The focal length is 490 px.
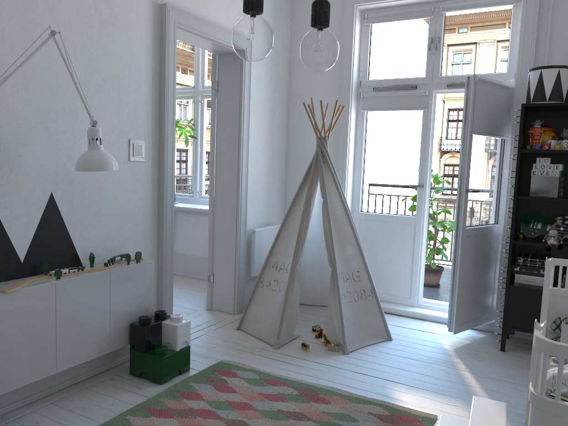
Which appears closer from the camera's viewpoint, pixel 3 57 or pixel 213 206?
pixel 3 57

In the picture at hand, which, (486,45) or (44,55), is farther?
(486,45)

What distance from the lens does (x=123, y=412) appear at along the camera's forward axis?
2357 millimetres

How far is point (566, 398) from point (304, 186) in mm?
2377

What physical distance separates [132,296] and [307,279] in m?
1.77

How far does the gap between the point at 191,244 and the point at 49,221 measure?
8.93 feet

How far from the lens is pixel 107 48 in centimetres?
270

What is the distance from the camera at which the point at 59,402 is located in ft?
8.03

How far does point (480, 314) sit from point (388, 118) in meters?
1.75

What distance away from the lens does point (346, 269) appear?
3.50 meters

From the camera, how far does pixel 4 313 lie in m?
2.13

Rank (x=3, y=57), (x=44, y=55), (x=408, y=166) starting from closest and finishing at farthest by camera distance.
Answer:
(x=3, y=57)
(x=44, y=55)
(x=408, y=166)

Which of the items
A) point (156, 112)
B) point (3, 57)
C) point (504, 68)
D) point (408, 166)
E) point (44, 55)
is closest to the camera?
point (3, 57)

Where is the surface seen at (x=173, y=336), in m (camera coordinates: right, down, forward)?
(-0.62, 0.67, 2.77)

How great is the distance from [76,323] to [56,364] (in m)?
0.20

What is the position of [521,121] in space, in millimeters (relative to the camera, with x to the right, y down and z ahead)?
(1555, -628, 3225)

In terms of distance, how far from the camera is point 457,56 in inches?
153

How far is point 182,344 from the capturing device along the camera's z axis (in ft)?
9.23

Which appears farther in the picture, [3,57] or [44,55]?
[44,55]

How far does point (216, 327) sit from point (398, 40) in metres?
2.76

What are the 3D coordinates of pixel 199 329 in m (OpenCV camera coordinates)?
(-0.61, 0.82, 3.57)

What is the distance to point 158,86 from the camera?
306 cm

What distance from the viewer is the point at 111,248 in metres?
2.84
